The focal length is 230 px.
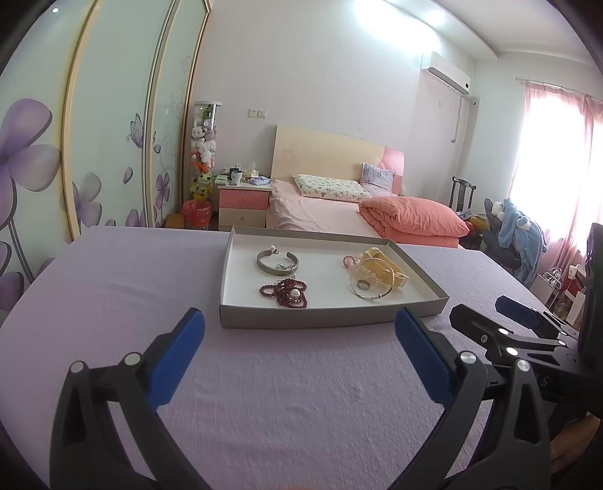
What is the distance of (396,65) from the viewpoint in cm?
187.1

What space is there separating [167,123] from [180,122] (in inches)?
13.69

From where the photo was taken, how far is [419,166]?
2536 millimetres

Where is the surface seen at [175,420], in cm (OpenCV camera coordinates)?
(-10.3, 14.4, 12.9)

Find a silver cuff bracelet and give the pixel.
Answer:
(277, 261)

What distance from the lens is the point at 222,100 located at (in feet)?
5.782

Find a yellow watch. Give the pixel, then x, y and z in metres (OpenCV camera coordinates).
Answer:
(380, 269), at (0.127, 0.038, 0.351)

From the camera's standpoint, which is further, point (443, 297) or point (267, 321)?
point (443, 297)

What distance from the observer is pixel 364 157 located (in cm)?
226.5

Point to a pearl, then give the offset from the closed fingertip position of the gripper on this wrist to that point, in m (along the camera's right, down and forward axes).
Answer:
(296, 293), offset (-0.006, 0.028, 0.168)

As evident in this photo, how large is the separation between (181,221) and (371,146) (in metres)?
1.983

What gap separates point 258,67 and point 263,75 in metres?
0.102

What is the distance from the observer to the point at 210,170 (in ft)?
6.301

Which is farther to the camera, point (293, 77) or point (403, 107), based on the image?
point (403, 107)

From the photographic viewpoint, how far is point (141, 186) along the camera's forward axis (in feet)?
3.740

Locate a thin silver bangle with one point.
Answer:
[371,288]

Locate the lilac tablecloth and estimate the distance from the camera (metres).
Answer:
(113, 286), 0.243 metres

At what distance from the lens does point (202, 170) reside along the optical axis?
6.123 feet

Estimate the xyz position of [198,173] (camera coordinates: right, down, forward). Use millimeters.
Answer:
(-917, -654, 1868)

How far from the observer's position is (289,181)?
86.87 inches

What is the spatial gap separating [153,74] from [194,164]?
988 millimetres

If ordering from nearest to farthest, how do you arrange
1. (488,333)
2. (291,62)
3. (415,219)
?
(488,333) → (415,219) → (291,62)
